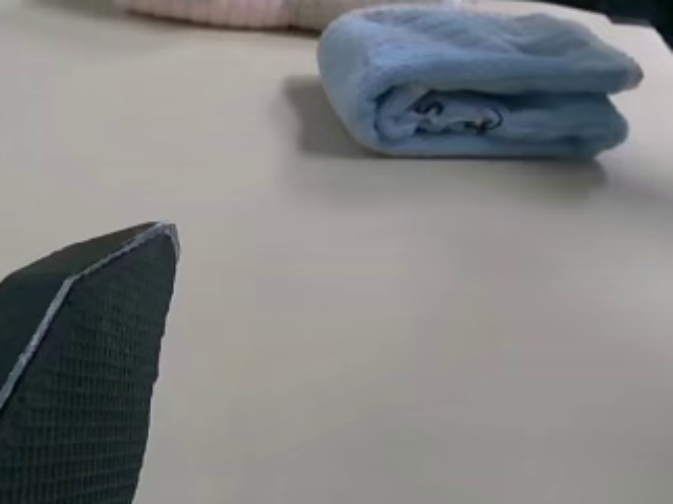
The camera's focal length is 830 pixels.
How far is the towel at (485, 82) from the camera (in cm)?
42.4
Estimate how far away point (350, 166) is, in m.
0.389
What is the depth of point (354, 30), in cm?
45.0
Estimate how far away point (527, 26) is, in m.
0.461
